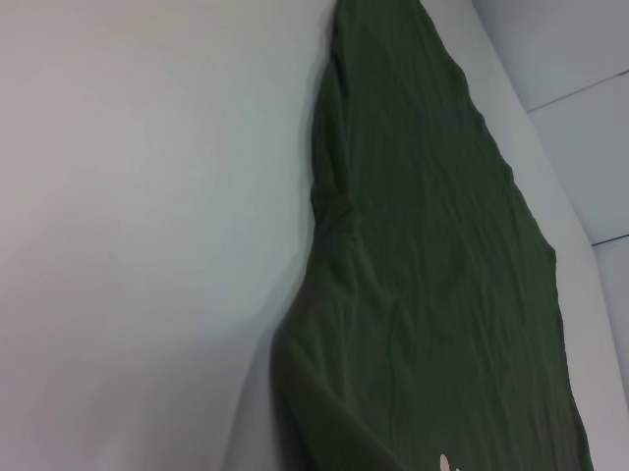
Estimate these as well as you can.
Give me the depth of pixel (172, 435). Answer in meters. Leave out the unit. 0.192
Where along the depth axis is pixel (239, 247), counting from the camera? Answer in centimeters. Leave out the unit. 25.2
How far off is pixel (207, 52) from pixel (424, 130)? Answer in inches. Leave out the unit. 10.9
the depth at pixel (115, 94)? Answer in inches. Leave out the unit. 8.6
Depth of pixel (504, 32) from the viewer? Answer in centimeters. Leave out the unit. 95.2
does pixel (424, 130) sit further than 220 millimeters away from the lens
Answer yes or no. yes
